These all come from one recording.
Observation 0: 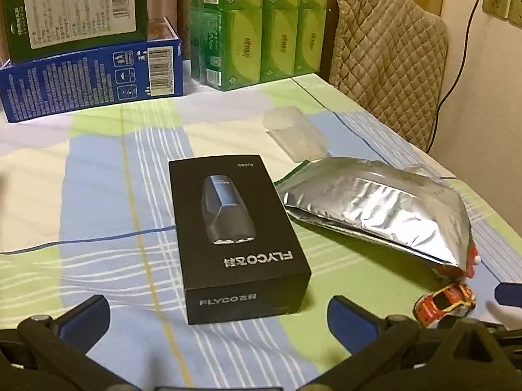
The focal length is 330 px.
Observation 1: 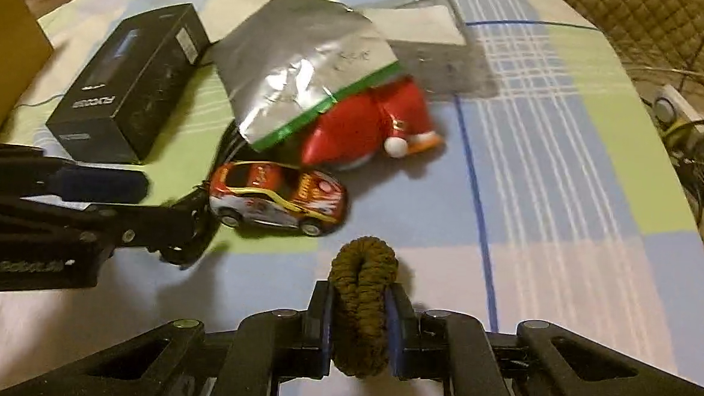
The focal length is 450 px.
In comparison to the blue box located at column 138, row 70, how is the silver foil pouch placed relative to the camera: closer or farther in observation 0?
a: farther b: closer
b
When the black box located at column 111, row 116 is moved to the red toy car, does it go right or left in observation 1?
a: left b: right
b
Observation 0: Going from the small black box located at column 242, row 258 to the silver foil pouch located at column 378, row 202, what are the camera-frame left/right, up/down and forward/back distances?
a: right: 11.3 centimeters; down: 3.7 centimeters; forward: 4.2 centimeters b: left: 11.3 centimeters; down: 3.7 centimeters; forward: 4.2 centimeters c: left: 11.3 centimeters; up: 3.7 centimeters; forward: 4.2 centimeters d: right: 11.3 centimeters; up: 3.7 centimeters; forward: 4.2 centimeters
d
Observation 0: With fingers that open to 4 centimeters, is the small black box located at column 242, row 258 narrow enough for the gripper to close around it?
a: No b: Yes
a
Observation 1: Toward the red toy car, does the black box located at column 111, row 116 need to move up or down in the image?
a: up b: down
b
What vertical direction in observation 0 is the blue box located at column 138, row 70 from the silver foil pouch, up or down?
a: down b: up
b
